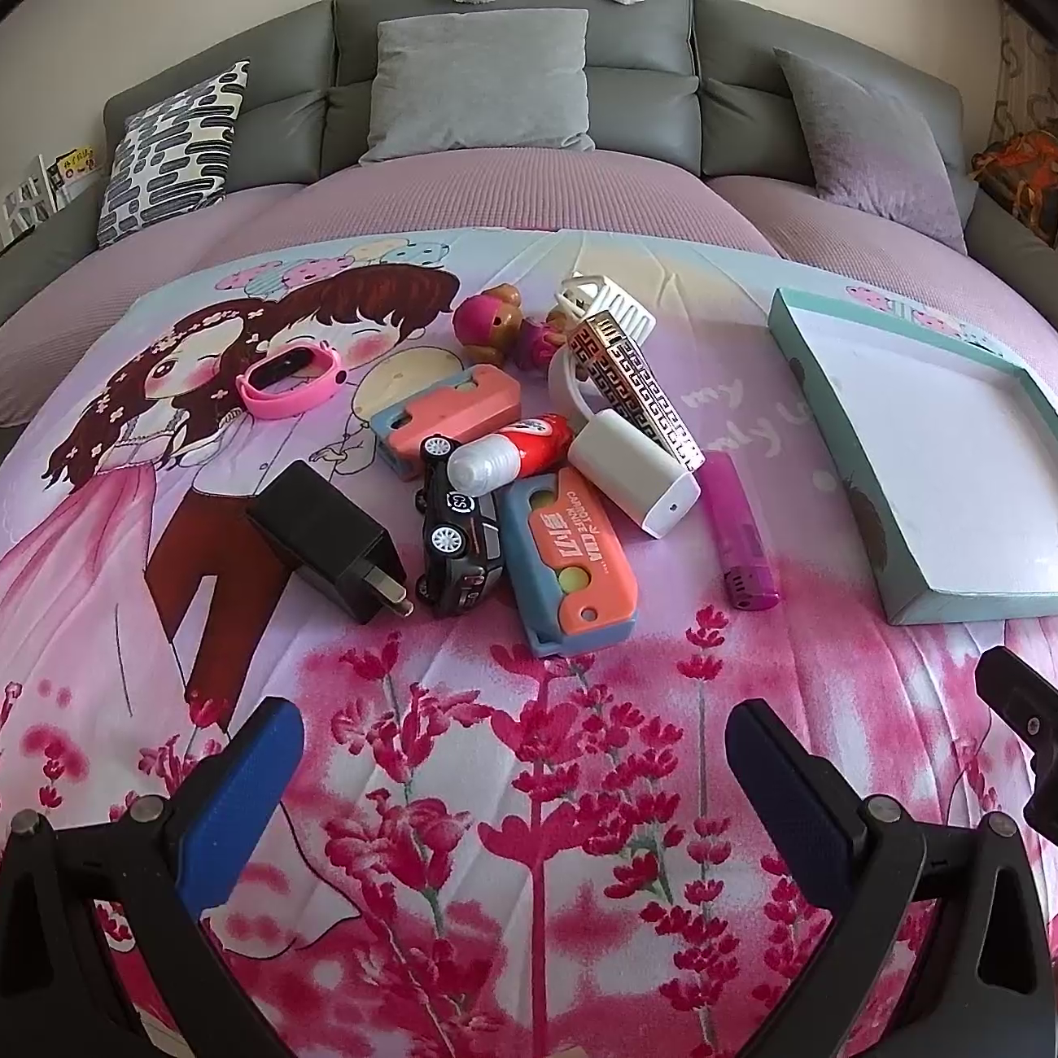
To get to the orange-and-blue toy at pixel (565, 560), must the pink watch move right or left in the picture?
right
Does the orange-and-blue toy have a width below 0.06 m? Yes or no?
Yes
